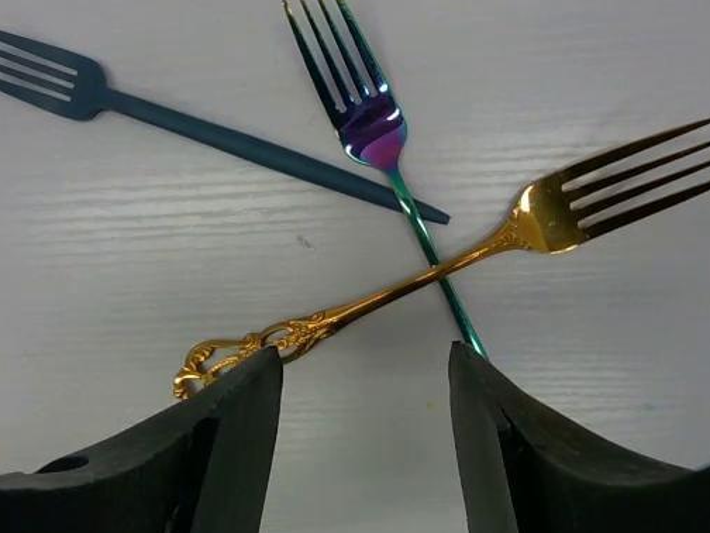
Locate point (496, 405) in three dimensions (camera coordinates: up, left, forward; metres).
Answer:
(-0.025, -0.025, 0.097)

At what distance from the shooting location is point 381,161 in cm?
20.0

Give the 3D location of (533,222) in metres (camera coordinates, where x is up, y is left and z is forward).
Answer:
(0.016, -0.064, 0.198)

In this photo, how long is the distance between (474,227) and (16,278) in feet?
0.57

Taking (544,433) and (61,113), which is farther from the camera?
(61,113)

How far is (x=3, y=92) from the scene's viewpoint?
211 mm

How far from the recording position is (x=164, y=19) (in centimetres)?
20.7

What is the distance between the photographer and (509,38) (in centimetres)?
19.7

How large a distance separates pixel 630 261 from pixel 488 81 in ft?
0.27

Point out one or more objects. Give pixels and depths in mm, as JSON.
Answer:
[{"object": "ornate gold fork", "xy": [551, 217], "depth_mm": 197}, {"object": "iridescent purple-teal fork", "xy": [381, 138], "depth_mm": 199}, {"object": "navy fork", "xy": [140, 106], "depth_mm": 205}]

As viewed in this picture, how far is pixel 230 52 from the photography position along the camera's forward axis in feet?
0.67

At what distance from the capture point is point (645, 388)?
7.96 inches

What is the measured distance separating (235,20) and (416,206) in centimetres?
9.3

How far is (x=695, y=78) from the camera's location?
192 millimetres

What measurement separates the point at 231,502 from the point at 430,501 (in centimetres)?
13.2

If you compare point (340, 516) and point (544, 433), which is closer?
point (544, 433)

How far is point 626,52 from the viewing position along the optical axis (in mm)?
194
